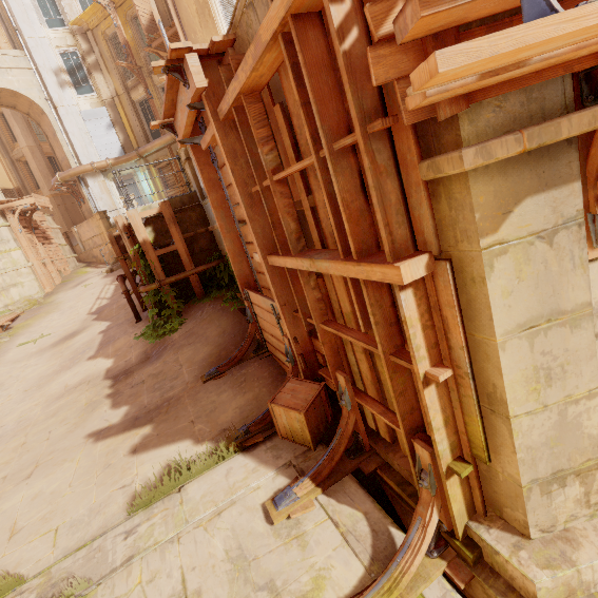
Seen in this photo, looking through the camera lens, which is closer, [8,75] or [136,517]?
[136,517]

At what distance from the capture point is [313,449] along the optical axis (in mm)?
4396

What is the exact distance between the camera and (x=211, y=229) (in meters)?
8.85

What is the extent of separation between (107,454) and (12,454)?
2.52 metres

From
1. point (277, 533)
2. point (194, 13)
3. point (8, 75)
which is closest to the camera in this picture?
point (277, 533)

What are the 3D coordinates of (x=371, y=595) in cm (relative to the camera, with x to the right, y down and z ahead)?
(61, 247, 290)

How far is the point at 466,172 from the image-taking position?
74.6 inches

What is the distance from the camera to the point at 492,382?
2.38 metres

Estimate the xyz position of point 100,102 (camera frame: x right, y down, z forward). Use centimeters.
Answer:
(-1294, -1284, 2182)

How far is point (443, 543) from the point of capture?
3.16 m

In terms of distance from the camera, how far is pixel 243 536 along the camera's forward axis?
3760mm

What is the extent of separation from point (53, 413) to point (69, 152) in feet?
68.8

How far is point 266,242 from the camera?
4506 mm

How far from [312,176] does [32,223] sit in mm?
22711

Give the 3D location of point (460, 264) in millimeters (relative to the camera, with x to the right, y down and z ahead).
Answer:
(1067, -232, 2203)

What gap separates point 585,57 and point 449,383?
2.18m

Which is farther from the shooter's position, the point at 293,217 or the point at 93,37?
the point at 93,37

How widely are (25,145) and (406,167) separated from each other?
35165 millimetres

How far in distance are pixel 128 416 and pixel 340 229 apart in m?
5.58

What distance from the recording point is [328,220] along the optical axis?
3.28m

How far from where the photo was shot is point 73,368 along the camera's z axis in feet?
29.7

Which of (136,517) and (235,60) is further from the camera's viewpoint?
(136,517)

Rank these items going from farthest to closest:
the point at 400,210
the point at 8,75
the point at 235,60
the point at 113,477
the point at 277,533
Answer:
the point at 8,75 > the point at 113,477 > the point at 277,533 > the point at 235,60 > the point at 400,210
